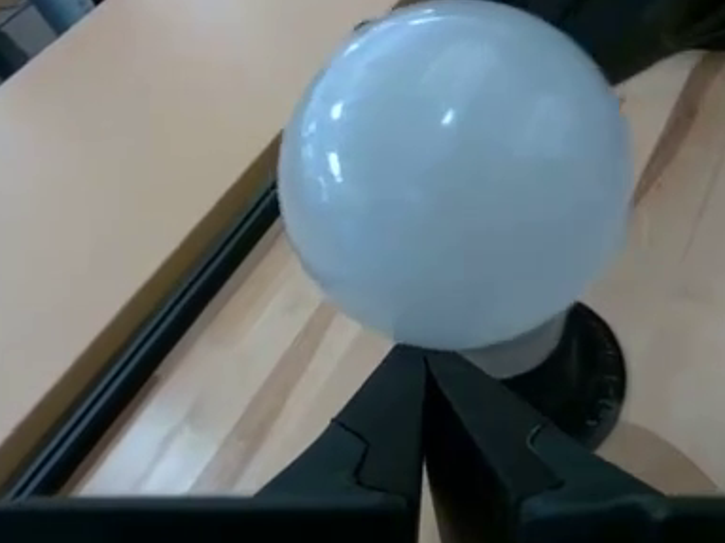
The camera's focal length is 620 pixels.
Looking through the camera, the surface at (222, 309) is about 52.6 cm away.
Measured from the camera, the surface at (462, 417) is 7.7 cm away.
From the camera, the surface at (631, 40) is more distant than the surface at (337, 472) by 5.8 cm.
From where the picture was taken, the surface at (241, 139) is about 68.6 cm away.
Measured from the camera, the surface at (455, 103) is 9.4 cm away.
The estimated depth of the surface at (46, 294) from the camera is 62.7 cm.
